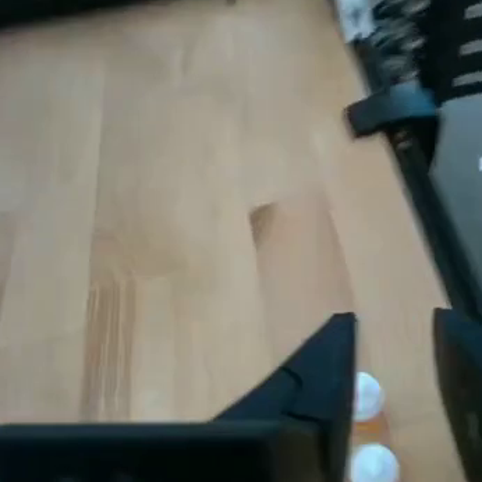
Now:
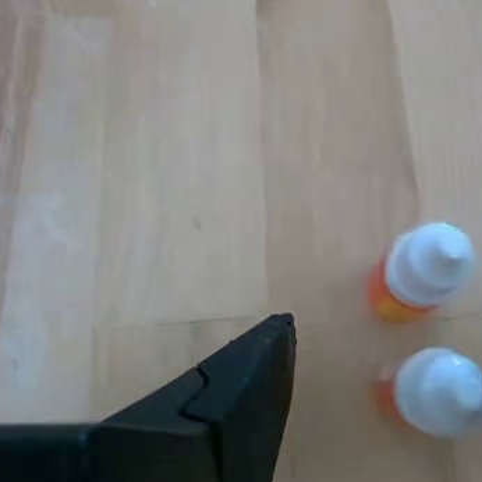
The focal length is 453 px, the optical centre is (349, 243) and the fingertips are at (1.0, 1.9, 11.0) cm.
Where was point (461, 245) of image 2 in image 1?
[373, 385]
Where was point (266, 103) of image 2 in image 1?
[266, 305]
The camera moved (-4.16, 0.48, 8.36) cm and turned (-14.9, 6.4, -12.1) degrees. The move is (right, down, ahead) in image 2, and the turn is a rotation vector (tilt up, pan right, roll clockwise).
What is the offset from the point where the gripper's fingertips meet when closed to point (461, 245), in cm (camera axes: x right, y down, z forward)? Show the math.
Same point in image 1: (373, 385)
Lens distortion: small
Without the rotation = (373, 385) rotated by (14.9, -6.4, 12.1) degrees = (306, 260)
Disparity in x = 306 - 461 = -155 px
Pixels from centre = 306 - 349 = -43 px
Depth = (focal length * move right - pixels from centre * move ahead) / disparity = (453 * (-4.16) - (-43) * 8.36) / (-155) = (-1884.48 - (-359.48)) / (-155) = -1525 / (-155) = 9.8 cm
Right of the camera = (x - centre x) * depth / focal length = (461 - 349) * 9.8 / 453 = 2.4 cm
Down from the camera = (y - centre y) * depth / focal length = (245 - 243) * 9.8 / 453 = 0.0 cm
From the fingertips = (right, down, depth) - fingertips = (2.4, 0.0, 9.8) - (1.0, 1.9, 11.0) = (1.4, -1.9, -1.2) cm
Between the fingers? no
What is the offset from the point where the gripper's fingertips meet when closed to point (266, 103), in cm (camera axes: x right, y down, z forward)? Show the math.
Same point in image 1: (266, 305)
Lens distortion: small
Without the rotation = (266, 305) rotated by (14.9, -6.4, 12.1) degrees = (213, 162)
Disparity in y = 162 - 103 = 59 px
Pixels from centre = 162 - 243 = -81 px
Depth = (focal length * move down - pixels from centre * move ahead) / disparity = (453 * 0.48 - (-81) * 8.36) / 59 = (217.44 - (-677.16)) / 59 = 894.6 / 59 = 15.2 cm
Right of the camera = (x - centre x) * depth / focal length = (266 - 349) * 15.2 / 453 = -2.8 cm
Down from the camera = (y - centre y) * depth / focal length = (103 - 243) * 15.2 / 453 = -4.7 cm
From the fingertips = (right, down, depth) - fingertips = (-2.8, -4.7, 15.2) - (1.0, 1.9, 11.0) = (-3.8, -6.6, 4.2) cm
Between the fingers? no
